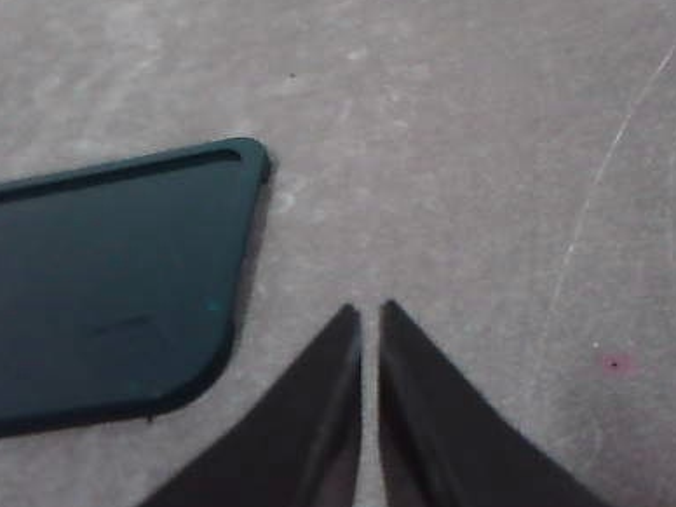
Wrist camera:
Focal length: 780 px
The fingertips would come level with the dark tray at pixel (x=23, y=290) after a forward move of 7.7in.
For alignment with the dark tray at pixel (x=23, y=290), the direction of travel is left.
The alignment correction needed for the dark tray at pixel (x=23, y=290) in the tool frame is 5.9in to the left and 4.5in down.
